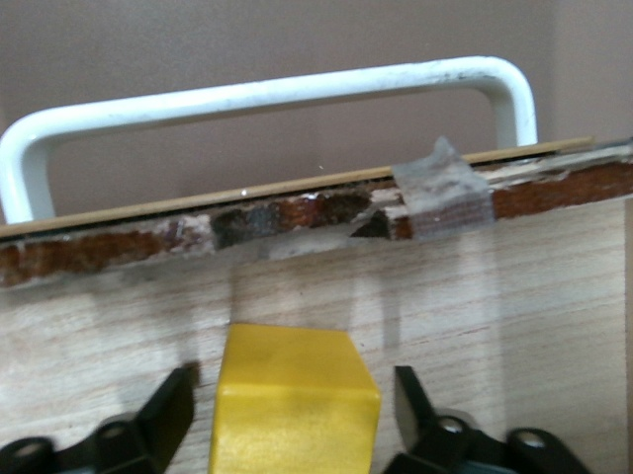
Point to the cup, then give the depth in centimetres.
Not in the image.
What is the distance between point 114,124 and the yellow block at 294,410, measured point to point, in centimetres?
9.7 centimetres.
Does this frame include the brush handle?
No.
